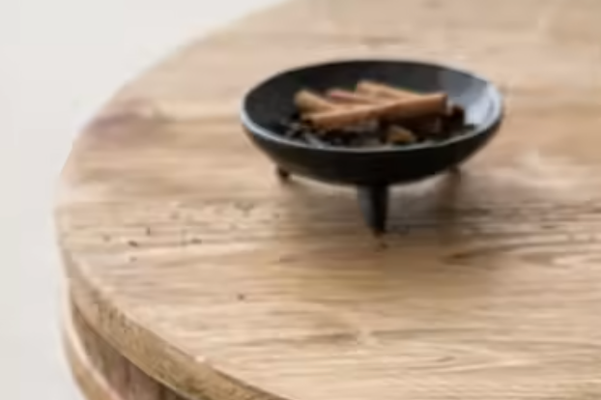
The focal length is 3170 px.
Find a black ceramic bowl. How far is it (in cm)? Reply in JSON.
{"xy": [371, 158], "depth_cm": 153.6}
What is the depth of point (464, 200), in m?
1.587
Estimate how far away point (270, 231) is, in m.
1.551
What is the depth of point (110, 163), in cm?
161.6
